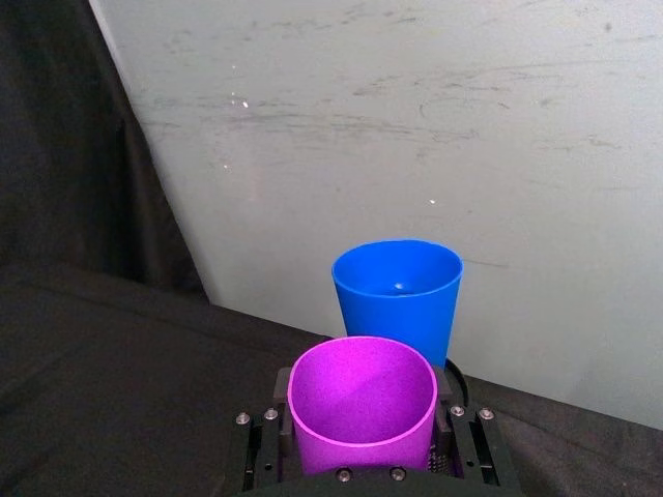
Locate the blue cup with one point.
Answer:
[396,295]

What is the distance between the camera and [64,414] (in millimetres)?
377

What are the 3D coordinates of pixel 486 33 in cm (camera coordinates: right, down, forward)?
(17.4, -24.2, 45.4)

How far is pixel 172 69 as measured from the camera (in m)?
0.73

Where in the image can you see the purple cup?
[363, 398]

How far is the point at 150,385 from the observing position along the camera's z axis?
39.7 centimetres

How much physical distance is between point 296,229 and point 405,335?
58.2 cm

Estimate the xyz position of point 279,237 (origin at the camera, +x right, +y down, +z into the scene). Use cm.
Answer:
(-10.1, -2.2, 79.7)

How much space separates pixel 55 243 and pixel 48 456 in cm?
48.7

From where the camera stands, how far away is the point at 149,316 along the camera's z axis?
1.635ft

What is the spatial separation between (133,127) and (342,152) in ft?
1.50

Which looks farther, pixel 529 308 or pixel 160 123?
pixel 160 123

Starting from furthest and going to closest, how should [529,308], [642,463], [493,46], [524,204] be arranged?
[529,308] > [524,204] > [493,46] > [642,463]

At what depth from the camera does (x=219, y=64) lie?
66.9 cm

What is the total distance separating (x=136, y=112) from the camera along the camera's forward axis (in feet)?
2.74

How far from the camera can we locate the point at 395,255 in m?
0.23

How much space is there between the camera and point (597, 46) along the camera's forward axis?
1.345 ft

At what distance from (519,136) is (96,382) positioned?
54.3 cm

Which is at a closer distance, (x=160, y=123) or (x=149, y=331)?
(x=149, y=331)
